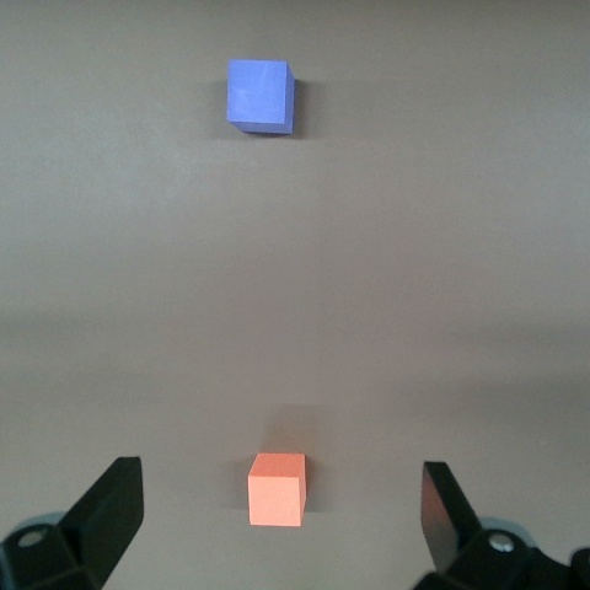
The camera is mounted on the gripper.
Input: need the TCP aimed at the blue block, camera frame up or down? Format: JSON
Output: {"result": "up"}
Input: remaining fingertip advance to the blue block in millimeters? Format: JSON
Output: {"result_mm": 340}
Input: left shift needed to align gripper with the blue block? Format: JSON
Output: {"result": true}
